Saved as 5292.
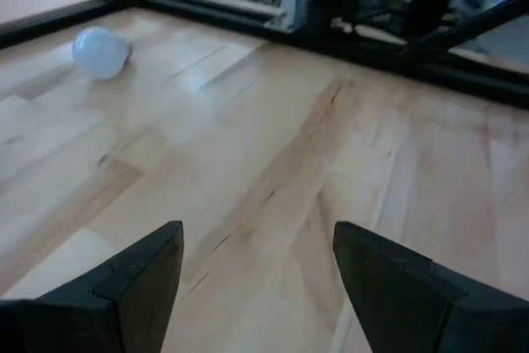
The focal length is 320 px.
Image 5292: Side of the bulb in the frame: left.
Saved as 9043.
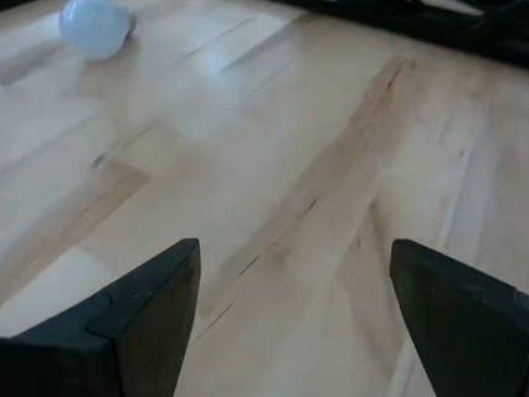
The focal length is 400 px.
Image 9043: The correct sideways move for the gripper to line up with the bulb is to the left.
